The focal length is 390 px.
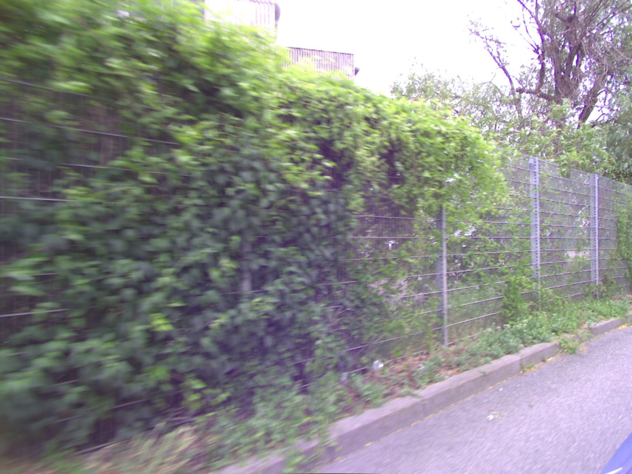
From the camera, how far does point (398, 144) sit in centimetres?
382

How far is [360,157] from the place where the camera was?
3346mm

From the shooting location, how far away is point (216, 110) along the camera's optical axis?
280cm

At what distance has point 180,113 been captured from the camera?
279 centimetres

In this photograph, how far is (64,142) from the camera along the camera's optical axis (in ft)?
7.42

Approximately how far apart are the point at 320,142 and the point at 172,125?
123 cm

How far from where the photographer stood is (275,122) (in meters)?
2.69

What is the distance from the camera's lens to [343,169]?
338 centimetres

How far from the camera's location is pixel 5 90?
2.23m

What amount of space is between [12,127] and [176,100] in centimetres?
91

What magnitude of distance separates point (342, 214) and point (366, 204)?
461 millimetres

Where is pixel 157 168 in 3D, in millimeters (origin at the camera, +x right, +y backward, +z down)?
(-1023, -2577, -426)

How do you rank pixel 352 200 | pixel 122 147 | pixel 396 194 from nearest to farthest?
1. pixel 122 147
2. pixel 352 200
3. pixel 396 194

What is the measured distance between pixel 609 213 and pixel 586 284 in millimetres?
1755

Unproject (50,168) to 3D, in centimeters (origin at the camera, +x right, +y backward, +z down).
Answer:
(-162, -246, -41)

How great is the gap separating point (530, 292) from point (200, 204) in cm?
542

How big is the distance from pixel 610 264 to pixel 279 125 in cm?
806

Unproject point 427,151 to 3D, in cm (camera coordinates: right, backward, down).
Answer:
(115, -398, -85)

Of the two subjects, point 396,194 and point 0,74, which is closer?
point 0,74

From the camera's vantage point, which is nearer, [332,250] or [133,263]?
[133,263]

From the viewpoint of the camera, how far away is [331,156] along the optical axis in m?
3.52

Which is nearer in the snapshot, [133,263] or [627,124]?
[133,263]

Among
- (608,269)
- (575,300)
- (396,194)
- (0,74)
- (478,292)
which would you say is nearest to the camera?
(0,74)
